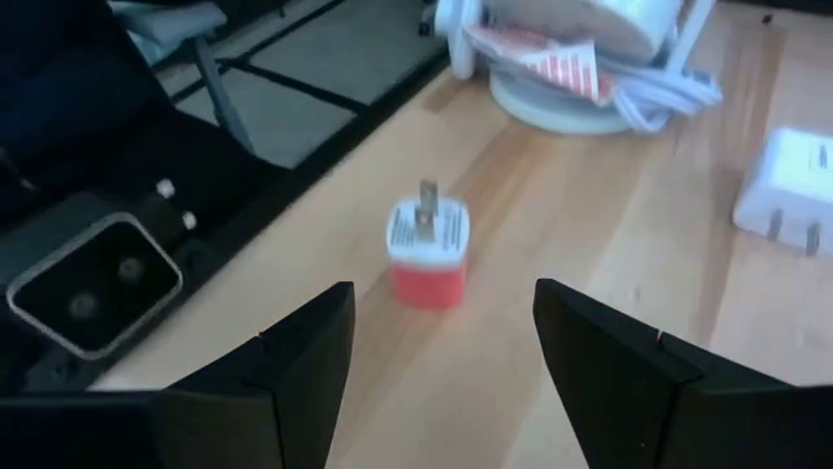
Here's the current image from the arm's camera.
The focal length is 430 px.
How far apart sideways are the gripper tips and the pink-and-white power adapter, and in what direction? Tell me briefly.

Maybe 0.7 cm left.

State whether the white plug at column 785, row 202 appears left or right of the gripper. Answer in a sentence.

I'm going with right.

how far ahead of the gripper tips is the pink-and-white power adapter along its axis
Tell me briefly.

4.5 cm or so.

